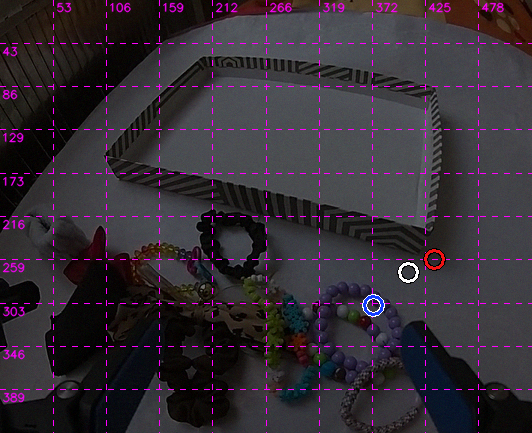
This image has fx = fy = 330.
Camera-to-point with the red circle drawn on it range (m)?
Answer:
approx. 0.246 m
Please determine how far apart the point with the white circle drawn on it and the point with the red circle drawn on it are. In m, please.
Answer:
approx. 0.029 m
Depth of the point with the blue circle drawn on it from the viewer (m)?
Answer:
approx. 0.229 m
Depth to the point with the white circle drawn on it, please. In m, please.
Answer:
approx. 0.242 m
